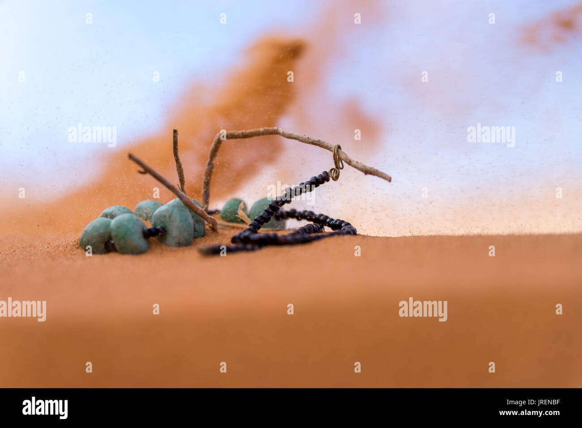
Before I do anything, I need to know how wide the turquoise bead @ (174, 225) is. Measure in inches. Answer in a sentence. Answer: The true width of the turquoise bead @ (174, 225) is 0.7 in.
Please report the distance between the lens and the forked stick @ (282, 133). Measure in inches. Answer in a sentence. Answer: The camera is separated from the forked stick @ (282, 133) by 11.2 in.
length the gold metal loop please
Measure in inches. Answer in a sentence. Answer: The length of the gold metal loop is about 0.7 in.
